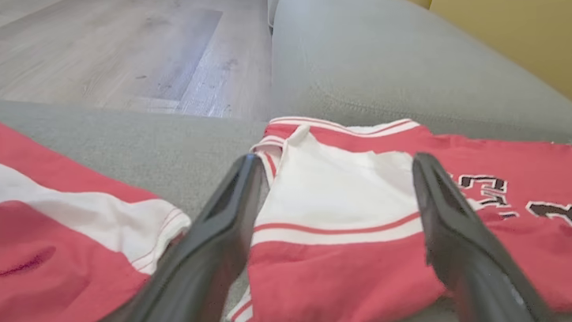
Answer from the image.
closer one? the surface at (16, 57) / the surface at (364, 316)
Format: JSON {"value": "surface at (364, 316)"}
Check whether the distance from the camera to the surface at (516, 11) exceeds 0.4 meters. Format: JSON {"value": true}
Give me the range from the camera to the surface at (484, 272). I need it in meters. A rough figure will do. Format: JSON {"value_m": 0.07}
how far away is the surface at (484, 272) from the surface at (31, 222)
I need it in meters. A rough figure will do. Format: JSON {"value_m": 0.21}
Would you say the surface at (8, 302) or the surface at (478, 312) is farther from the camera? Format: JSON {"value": "surface at (8, 302)"}
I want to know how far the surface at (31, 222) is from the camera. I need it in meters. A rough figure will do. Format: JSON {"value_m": 0.20}
